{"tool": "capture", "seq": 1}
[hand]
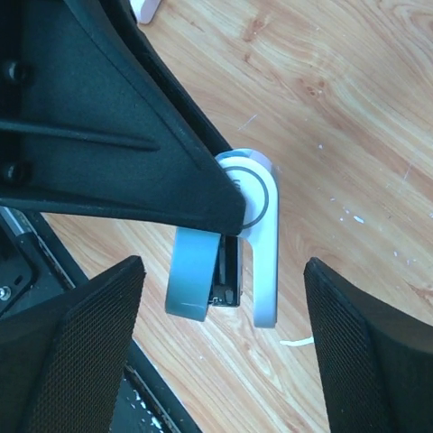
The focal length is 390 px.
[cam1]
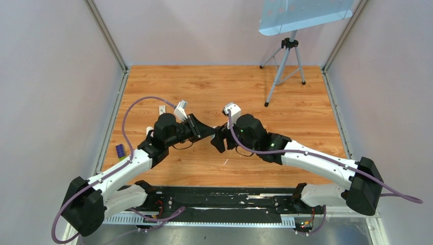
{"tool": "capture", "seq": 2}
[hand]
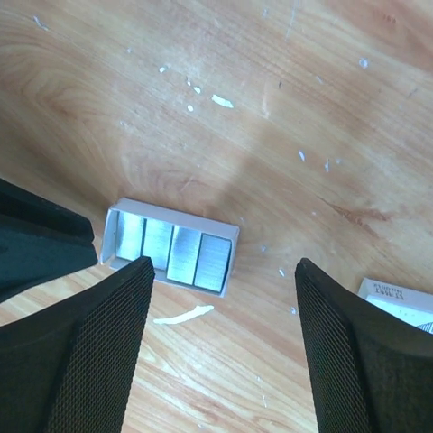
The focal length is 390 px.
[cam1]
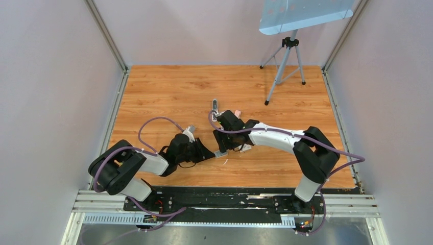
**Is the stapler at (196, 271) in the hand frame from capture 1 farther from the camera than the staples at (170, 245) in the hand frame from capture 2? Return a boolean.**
False

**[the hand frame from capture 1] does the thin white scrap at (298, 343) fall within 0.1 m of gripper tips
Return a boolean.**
False

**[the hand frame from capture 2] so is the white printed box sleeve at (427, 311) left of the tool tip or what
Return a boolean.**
False

